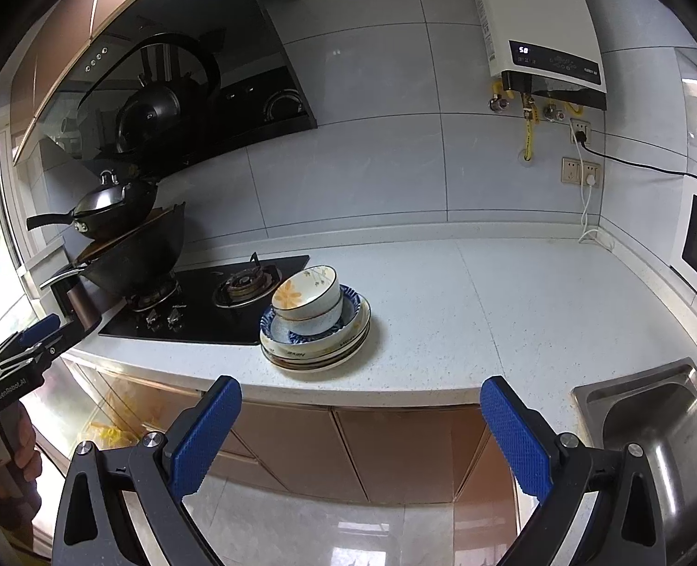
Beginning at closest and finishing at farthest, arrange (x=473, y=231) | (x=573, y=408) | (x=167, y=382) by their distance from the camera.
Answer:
(x=573, y=408) → (x=167, y=382) → (x=473, y=231)

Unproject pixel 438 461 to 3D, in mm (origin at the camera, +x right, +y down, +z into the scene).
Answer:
(209, 412, 544)

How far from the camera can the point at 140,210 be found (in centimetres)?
65.1

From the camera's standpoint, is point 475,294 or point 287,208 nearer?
point 475,294

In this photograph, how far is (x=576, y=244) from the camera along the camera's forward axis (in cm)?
70.9

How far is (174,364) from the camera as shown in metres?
0.529

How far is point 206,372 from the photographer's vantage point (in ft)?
1.633

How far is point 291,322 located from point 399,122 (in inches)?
24.89

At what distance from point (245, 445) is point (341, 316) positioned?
0.507 m

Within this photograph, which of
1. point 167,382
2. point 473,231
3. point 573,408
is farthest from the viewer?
point 473,231

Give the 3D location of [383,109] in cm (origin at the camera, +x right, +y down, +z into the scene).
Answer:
(9.4, -49.5, 69.7)

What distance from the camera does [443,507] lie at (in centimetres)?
78.8

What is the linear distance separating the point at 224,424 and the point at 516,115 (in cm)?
93.5

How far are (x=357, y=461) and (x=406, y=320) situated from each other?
373 millimetres

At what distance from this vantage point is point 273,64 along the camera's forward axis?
58.5 centimetres

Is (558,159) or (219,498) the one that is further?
(219,498)

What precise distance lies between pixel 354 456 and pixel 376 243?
632mm

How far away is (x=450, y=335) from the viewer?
48.6 centimetres

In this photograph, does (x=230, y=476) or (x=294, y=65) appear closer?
(x=294, y=65)

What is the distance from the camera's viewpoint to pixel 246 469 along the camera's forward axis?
2.563 feet

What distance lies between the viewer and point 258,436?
1.966ft

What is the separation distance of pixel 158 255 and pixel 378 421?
75.7 cm

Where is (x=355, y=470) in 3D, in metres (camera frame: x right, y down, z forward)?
(0.016, 0.495, 0.635)
